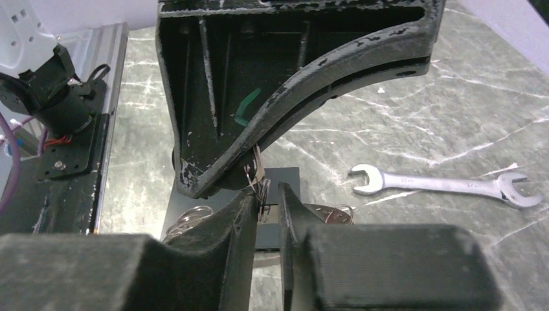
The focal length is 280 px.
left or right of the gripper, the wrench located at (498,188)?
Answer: It's right for the wrench located at (498,188).
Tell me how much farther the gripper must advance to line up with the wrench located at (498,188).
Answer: 10.7 centimeters more.
